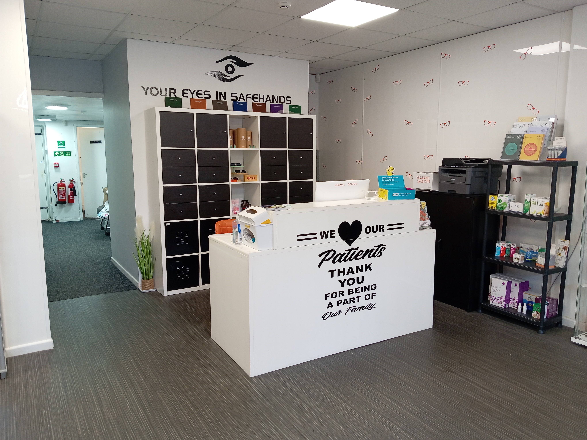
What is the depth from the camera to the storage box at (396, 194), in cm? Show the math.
Edges: (378, 193), (415, 193)
Real span parallel to the image plane ≈ 28.8 cm
Apparent span = 415 − 378 = 37 px
Focal length ≈ 460 px
Depth = focal length × real span / apparent span = 460 × 28.8 / 37 = 358.1 cm
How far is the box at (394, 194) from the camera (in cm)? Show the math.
Edges: (378, 193), (415, 194)
Real span parallel to the image plane ≈ 28.7 cm
Apparent span = √((415 − 378)² + (194 − 193)²) = 37 px
Depth = focal length × real span / apparent span = 460 × 28.7 / 37 = 356.8 cm
